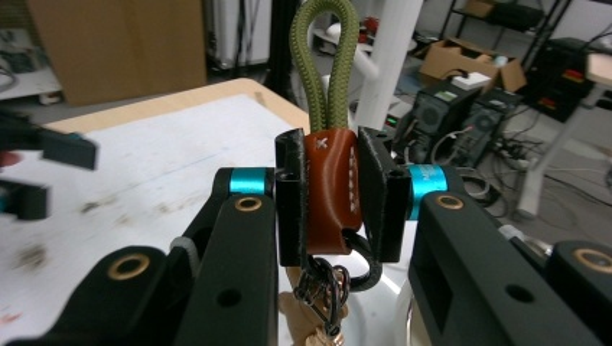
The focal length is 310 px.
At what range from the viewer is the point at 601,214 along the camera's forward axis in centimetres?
141.9

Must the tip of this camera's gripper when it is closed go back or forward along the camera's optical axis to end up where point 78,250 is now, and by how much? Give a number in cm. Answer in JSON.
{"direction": "forward", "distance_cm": 17.0}

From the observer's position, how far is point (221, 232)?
0.065 meters

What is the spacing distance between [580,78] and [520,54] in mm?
582

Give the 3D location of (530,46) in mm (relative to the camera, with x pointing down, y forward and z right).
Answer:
(-896, 2185, 1588)

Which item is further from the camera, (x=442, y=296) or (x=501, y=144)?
(x=501, y=144)

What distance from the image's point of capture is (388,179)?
0.082 m

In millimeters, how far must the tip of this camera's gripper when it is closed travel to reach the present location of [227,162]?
315

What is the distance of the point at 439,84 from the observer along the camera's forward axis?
147.4cm

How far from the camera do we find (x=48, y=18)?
140.5 centimetres

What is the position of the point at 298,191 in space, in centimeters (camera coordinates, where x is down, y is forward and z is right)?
(0.5, 8.5, -0.2)

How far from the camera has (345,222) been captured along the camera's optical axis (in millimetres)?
100

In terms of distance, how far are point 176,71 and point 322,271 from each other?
1.944m

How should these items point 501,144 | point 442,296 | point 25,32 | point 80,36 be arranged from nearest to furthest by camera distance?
point 442,296 < point 80,36 < point 501,144 < point 25,32

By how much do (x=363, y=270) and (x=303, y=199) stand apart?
219 millimetres

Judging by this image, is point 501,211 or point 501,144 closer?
point 501,211

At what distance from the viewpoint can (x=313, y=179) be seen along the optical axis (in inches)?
3.96

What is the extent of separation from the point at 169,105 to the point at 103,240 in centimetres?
28.0

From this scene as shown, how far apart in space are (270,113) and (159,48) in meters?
1.481

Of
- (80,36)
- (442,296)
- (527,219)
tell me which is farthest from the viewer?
(80,36)

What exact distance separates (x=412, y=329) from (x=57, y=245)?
30.7cm

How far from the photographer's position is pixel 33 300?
0.798 feet

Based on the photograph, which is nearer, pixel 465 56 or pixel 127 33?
pixel 127 33

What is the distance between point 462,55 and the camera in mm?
2188

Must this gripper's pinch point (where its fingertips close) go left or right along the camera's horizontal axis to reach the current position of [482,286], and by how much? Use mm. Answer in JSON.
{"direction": "right", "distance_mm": 21}

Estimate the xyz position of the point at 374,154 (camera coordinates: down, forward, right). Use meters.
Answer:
(-0.006, 0.092, 0.020)

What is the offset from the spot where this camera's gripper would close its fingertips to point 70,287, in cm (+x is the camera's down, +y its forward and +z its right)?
(8.5, 14.2, -20.1)
